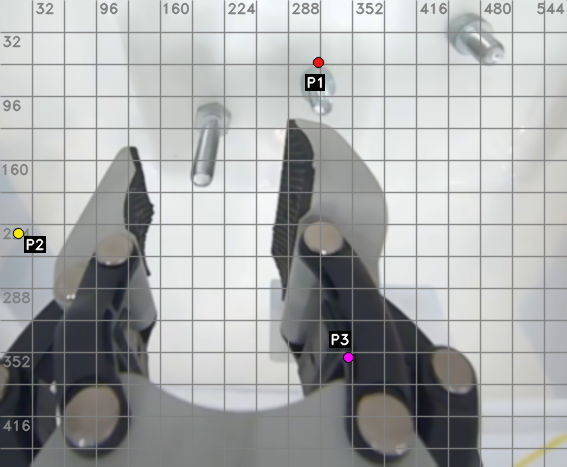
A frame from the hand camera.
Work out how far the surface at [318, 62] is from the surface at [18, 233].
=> 19.2cm
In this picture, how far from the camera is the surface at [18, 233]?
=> 21.0cm
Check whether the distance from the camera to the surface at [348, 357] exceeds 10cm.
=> no
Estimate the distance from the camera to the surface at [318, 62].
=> 13.8cm
